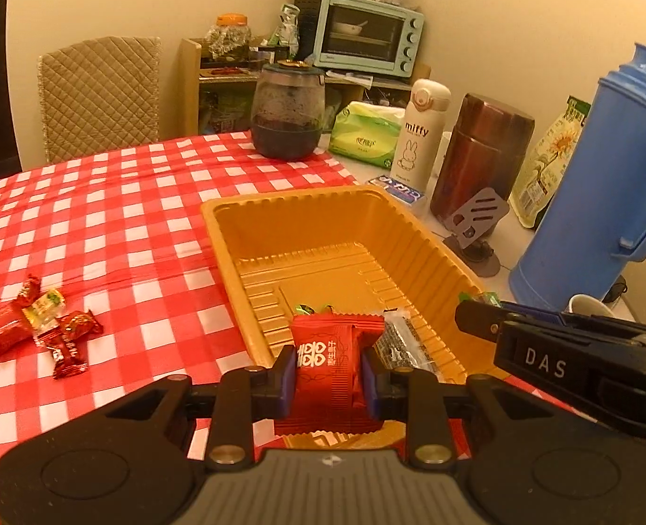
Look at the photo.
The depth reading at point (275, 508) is 4.6cm.
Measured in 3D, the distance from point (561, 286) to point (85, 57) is 131.2cm.
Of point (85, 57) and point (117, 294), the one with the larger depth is point (85, 57).
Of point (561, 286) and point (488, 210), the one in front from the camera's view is point (561, 286).
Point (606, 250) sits 28.6cm from the camera.
